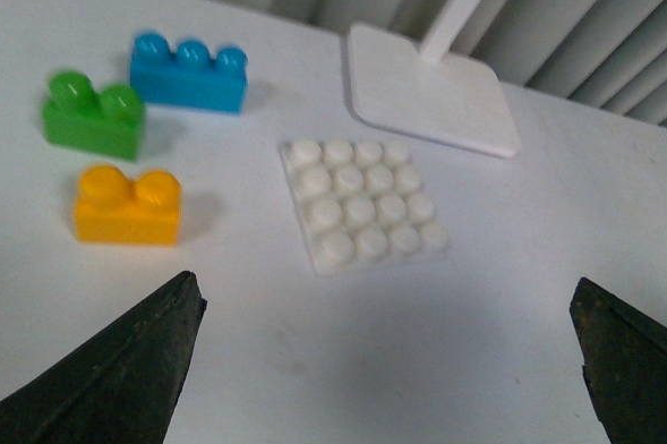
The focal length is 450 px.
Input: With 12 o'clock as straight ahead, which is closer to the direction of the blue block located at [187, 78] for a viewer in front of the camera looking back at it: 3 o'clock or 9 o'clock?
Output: 3 o'clock
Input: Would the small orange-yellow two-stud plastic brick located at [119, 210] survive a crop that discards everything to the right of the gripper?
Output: yes
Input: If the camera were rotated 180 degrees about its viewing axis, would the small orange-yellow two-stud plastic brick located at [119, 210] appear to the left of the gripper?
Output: no
